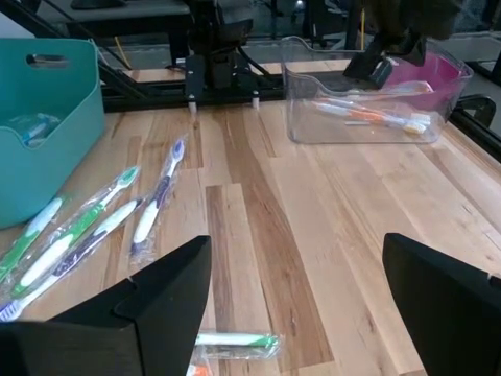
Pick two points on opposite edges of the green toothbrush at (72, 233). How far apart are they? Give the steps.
Actual span ≈ 18.9 cm
Opposite edges: (13, 296), (136, 167)
Span in pixels = sqrt((136 - 13)^2 + (296 - 167)^2) = 178 px
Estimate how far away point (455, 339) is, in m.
0.072
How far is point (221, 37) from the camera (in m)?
0.511
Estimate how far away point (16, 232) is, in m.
0.350
